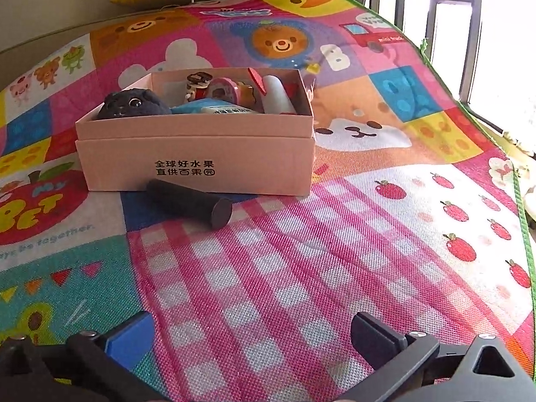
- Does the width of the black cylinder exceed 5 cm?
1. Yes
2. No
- 2.
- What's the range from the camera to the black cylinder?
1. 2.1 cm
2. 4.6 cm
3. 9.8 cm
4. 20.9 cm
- 4.
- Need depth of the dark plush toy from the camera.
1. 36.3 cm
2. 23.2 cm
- 2.
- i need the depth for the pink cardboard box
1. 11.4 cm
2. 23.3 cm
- 2.
